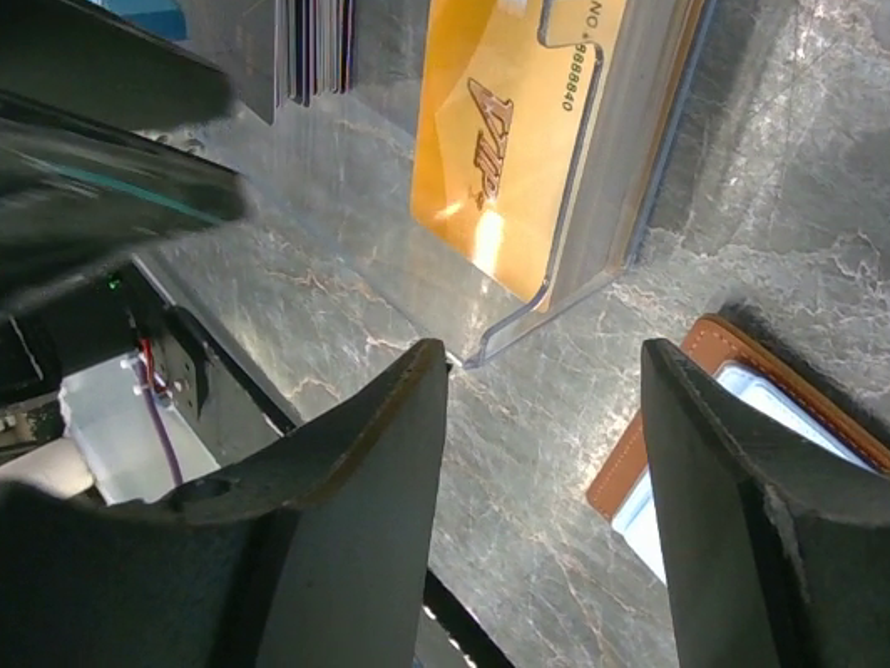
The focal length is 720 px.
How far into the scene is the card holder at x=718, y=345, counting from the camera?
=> about 18.9 centimetres
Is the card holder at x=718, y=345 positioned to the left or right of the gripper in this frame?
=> right
